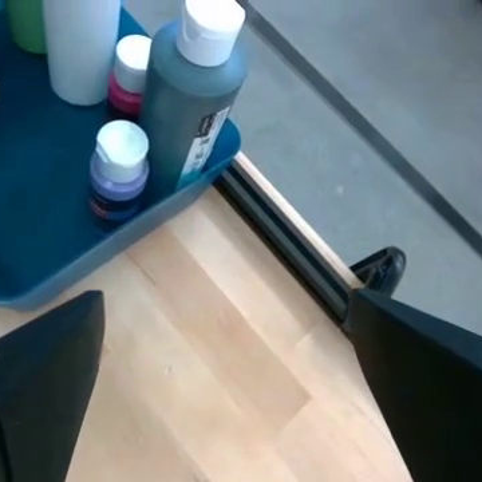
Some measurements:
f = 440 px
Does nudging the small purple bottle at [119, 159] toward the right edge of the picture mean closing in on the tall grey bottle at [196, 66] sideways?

yes

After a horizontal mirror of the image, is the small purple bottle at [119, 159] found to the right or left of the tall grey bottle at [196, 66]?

right

